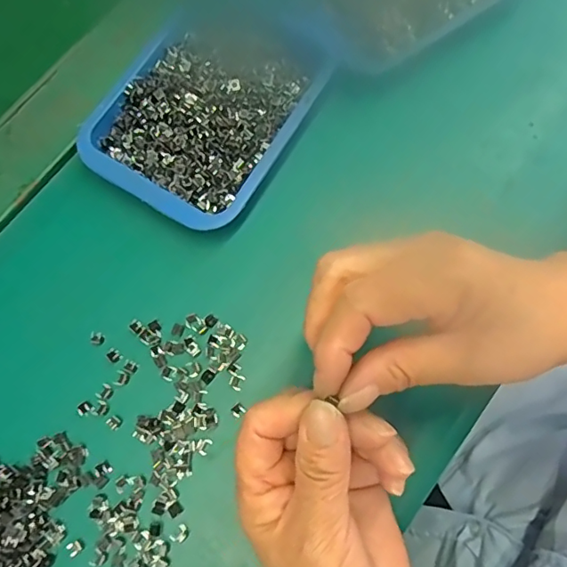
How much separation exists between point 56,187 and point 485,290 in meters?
0.285

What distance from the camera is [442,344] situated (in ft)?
0.679

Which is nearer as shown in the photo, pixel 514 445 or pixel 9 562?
pixel 9 562

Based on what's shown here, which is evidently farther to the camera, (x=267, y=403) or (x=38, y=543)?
(x=38, y=543)

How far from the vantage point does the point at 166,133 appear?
0.330 m

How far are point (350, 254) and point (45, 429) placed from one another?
0.210 metres

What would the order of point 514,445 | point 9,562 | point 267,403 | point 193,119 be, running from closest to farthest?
point 267,403 < point 9,562 < point 193,119 < point 514,445

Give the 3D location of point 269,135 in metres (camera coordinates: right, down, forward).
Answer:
(-0.009, -0.094, 0.332)

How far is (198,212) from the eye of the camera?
0.314 metres

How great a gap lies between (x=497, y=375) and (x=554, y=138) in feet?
0.656

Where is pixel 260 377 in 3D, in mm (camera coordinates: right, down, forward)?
(-13, 55, 307)

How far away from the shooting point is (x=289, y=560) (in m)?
0.210

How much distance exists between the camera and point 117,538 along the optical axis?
0.940 ft

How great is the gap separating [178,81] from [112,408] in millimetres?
208

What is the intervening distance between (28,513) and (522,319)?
0.889 feet

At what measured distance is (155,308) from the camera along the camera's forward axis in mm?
320

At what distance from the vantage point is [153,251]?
1.093 feet

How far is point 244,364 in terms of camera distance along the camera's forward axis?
1.010 feet

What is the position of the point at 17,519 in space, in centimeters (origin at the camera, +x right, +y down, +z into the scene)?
(-14.4, 12.7, 28.7)

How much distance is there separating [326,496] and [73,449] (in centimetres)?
16.4

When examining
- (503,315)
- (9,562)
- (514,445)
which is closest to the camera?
(503,315)

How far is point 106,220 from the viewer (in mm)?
344

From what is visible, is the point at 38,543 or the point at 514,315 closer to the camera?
the point at 514,315
